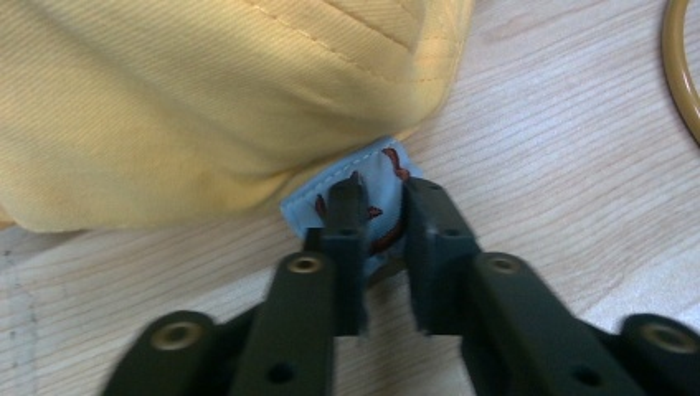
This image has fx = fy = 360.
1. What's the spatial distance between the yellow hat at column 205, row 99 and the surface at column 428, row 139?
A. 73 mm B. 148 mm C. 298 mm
A.
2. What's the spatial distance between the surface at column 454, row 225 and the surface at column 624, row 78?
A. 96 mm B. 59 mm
A.
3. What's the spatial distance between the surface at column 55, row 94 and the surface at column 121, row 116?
13 mm
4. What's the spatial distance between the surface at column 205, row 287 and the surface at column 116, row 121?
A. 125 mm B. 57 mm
B.
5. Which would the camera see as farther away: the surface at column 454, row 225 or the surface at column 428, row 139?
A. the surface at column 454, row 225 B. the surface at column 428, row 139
B.
